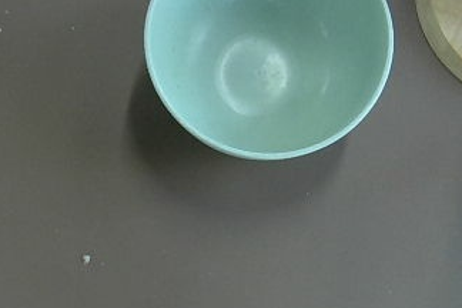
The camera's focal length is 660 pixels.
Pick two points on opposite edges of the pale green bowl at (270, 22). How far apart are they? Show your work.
Actual size ≈ 13.4 cm
Edge pixels: (144, 40), (392, 40)
Size in pixels = 392 − 144 = 248 px
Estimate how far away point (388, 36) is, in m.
0.35
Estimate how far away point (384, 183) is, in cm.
40.5
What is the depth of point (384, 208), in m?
0.40
